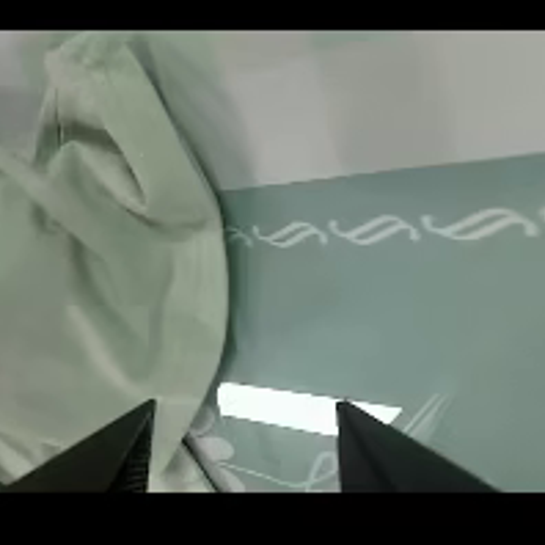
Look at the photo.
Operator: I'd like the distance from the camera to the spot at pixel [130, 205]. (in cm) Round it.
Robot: Approximately 29 cm
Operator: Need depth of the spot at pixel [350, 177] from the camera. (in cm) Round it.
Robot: Approximately 22 cm
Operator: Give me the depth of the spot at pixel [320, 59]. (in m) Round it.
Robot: Approximately 0.21 m
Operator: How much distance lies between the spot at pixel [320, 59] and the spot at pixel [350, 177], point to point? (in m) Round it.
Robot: Approximately 0.04 m
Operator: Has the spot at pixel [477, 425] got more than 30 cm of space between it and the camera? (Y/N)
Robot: N
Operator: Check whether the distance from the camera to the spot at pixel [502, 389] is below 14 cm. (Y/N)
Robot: N
